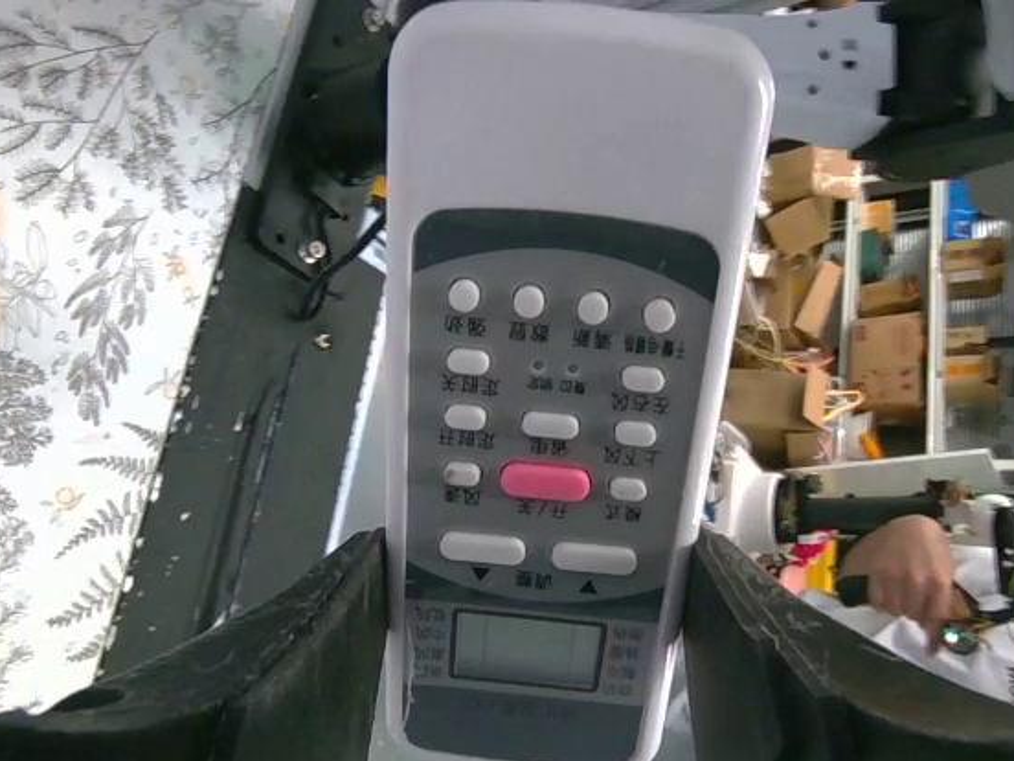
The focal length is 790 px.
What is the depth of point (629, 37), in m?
0.105
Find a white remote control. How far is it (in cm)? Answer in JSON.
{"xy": [583, 111], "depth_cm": 10.8}
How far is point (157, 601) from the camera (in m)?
0.389
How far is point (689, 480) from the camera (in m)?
0.126
